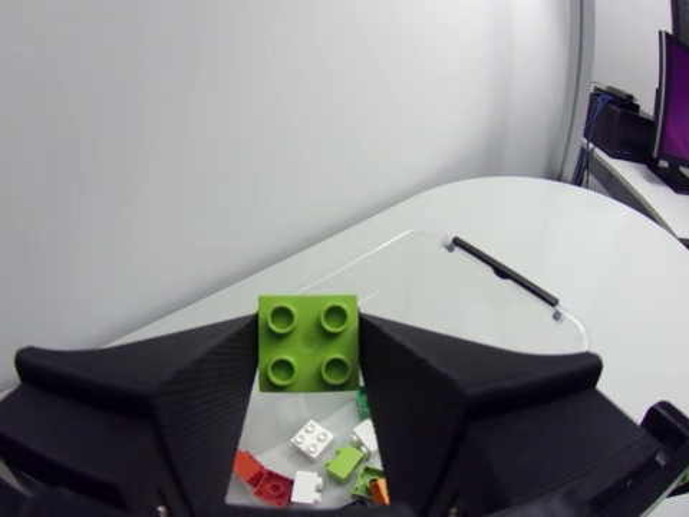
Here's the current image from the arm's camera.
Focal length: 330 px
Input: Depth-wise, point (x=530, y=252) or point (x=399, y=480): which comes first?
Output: Point (x=399, y=480)
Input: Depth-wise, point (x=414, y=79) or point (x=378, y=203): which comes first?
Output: Point (x=414, y=79)
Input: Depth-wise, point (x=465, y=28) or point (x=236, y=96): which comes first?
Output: Point (x=236, y=96)
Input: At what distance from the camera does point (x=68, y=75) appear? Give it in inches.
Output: 8.4 in
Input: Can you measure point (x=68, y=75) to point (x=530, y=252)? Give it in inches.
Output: 28.6 in
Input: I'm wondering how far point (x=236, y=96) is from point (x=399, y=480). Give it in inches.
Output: 16.8 in
